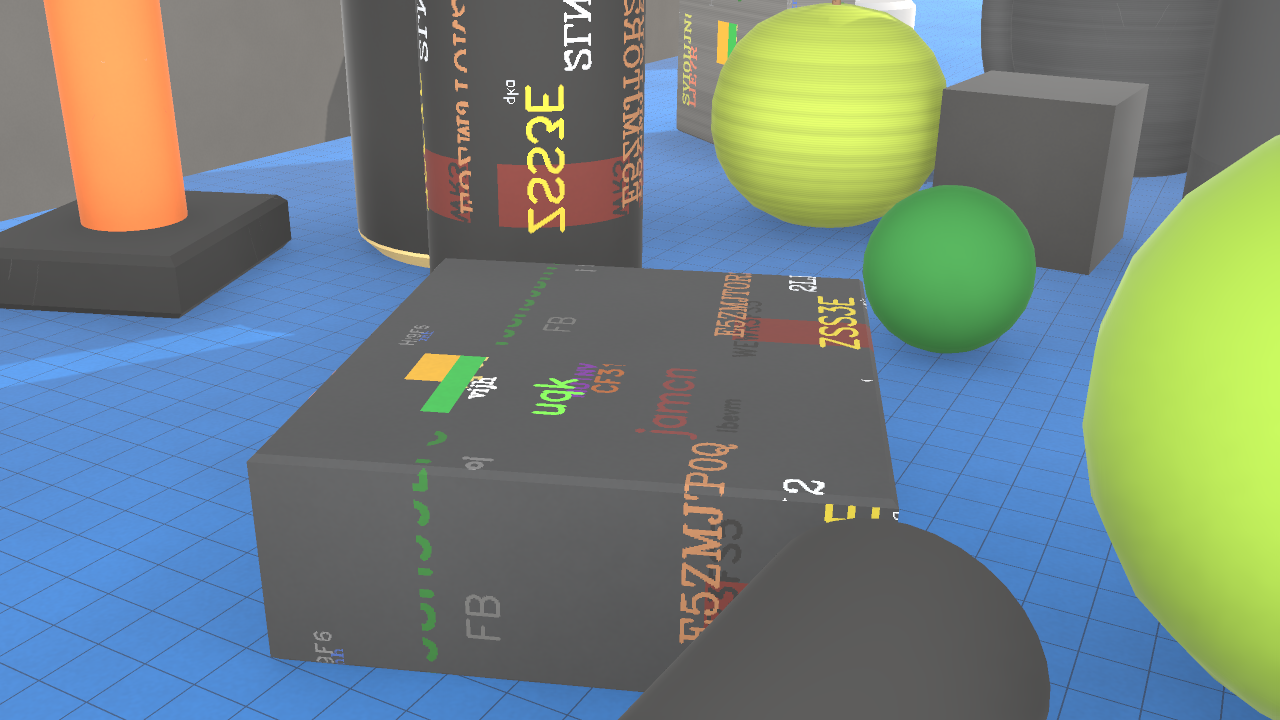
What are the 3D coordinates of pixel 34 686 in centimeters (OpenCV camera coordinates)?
(-7.5, 4.1, 14.6)

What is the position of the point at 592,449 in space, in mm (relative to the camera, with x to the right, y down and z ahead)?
(-6, 11, 143)

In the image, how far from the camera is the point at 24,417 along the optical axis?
0.720ft

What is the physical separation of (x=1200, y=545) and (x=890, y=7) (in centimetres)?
61.5

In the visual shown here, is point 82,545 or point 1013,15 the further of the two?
point 1013,15

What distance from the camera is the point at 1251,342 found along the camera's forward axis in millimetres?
115

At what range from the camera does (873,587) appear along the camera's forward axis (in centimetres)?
10.9

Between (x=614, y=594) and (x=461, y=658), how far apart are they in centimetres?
2.2

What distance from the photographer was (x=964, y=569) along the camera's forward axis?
0.12 m

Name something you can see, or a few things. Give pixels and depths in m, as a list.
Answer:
- ball (949, 269): 0.235 m

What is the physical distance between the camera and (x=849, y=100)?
12.31 inches

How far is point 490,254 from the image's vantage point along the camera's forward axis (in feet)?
0.78

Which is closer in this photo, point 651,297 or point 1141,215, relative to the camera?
point 651,297

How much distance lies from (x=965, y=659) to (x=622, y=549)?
0.150ft

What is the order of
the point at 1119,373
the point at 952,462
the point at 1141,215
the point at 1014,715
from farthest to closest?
the point at 1141,215 > the point at 952,462 > the point at 1119,373 > the point at 1014,715

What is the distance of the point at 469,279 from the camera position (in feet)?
0.67

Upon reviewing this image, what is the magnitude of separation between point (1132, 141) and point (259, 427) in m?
0.25

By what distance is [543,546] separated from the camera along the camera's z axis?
140 millimetres
